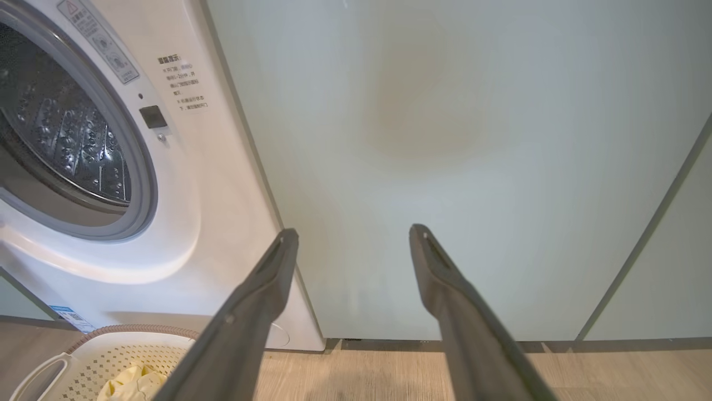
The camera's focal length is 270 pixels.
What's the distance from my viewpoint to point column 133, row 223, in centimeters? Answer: ~37.7 centimeters
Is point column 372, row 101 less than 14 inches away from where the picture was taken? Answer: Yes
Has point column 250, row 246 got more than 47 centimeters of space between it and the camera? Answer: No
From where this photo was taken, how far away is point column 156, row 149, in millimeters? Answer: ~302 millimeters
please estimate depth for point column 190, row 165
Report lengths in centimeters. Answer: ~28.9 centimeters
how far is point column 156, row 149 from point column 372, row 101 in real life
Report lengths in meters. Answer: ~0.253 meters
